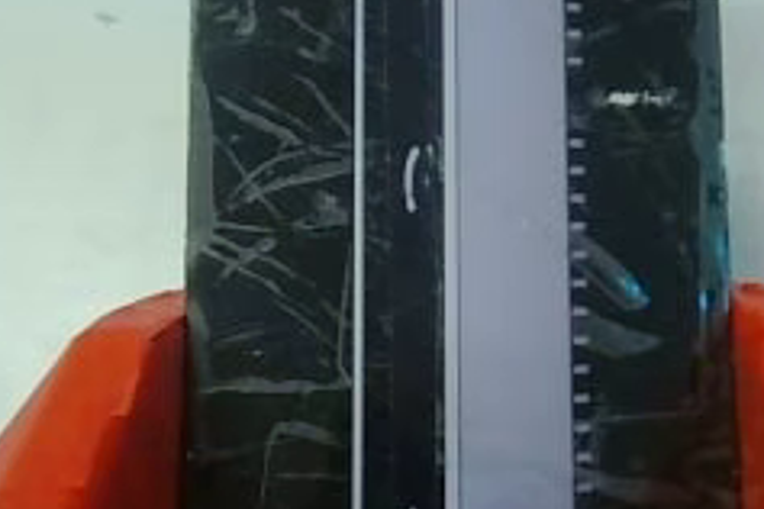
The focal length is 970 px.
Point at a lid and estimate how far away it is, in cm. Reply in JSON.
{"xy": [452, 172], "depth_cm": 10.8}
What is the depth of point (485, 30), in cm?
11.1
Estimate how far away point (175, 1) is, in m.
0.180
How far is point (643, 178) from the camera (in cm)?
11.0
